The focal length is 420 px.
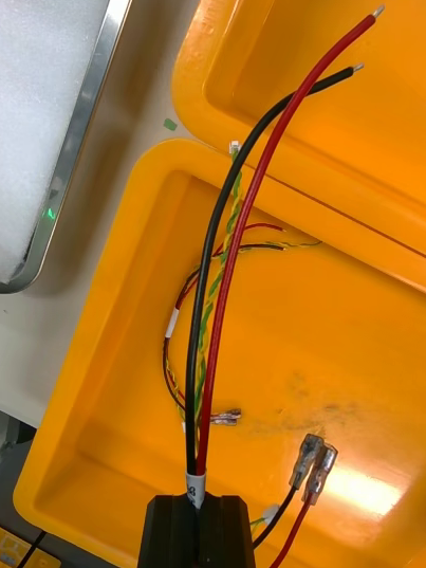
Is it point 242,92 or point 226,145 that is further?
point 242,92

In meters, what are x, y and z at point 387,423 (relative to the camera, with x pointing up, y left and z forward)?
(-0.103, -0.129, 0.306)

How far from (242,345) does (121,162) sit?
5.91 inches

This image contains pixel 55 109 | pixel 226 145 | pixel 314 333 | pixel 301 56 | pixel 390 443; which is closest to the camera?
pixel 226 145

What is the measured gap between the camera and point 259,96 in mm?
247

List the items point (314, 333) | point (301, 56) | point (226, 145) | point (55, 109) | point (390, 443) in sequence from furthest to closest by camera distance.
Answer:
1. point (390, 443)
2. point (314, 333)
3. point (55, 109)
4. point (301, 56)
5. point (226, 145)

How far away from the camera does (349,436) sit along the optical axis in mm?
314

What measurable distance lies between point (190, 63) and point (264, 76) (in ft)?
0.236

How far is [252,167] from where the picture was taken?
19.7 cm

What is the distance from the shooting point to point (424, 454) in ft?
1.019

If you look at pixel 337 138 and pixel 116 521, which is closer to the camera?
pixel 337 138

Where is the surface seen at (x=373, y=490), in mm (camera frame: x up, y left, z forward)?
(-165, -129, 328)

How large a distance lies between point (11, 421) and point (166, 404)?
17.10 inches

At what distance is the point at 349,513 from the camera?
0.339 meters

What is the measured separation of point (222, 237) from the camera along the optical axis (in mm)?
276

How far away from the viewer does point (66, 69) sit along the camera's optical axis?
250 millimetres

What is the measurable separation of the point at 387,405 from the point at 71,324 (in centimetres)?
24.5

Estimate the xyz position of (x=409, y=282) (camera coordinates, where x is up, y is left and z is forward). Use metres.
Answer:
(0.000, -0.097, 0.208)

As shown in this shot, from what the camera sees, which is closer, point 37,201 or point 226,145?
point 226,145

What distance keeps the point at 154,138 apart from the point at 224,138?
0.087m

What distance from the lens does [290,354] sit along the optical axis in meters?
0.298

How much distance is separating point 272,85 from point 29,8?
0.147m

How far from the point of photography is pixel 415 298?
27.3cm
